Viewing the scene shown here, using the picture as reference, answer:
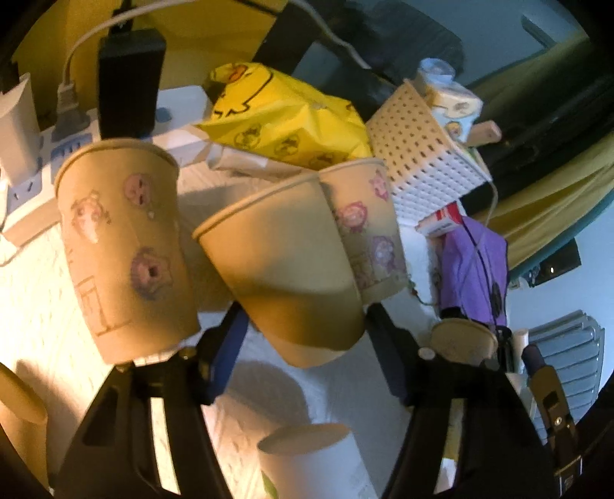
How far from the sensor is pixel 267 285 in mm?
89

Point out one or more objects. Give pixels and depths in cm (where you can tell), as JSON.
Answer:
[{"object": "cartoon-printed cup", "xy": [123, 249], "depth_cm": 6.4}, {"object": "plain tan paper cup", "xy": [283, 265], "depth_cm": 8.7}, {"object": "white green-print cup", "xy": [319, 460]}]

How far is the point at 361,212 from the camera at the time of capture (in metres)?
0.130

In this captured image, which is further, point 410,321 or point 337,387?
point 410,321

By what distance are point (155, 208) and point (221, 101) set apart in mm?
106

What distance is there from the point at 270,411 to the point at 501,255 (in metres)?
0.424

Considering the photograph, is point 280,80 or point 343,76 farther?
point 343,76

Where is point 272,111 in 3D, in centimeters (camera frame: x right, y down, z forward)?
(-2.1, -8.8, 13.0)

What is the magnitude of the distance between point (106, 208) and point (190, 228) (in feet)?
0.254

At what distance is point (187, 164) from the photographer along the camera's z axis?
14.9cm

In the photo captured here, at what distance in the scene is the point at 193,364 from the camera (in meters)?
0.070

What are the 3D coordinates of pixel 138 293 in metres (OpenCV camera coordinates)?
(-0.058, 0.015, 0.065)

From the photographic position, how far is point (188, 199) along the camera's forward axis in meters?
0.143

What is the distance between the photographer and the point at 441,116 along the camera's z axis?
5.89 inches

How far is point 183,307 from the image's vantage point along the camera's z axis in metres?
0.078

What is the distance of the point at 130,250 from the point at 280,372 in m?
0.113

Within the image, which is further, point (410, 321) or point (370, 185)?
point (410, 321)

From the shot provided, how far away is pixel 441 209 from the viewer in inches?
9.54
